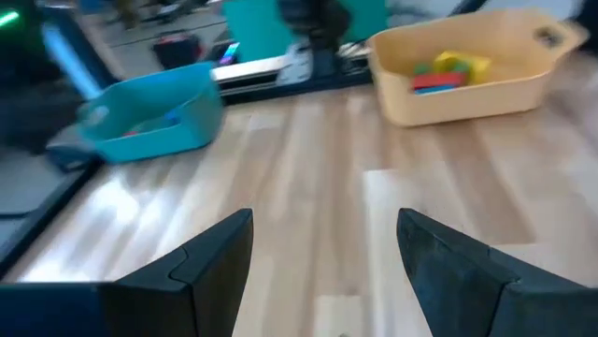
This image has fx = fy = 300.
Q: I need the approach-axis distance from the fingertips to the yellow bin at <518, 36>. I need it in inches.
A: ~12.9 inches
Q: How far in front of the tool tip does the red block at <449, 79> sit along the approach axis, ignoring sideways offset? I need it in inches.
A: ~12.1 inches
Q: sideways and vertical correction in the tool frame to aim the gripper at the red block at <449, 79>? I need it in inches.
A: right by 7.1 inches, then up by 1.4 inches
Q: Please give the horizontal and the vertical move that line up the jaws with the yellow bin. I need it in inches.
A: right by 10.6 inches, then up by 3.4 inches
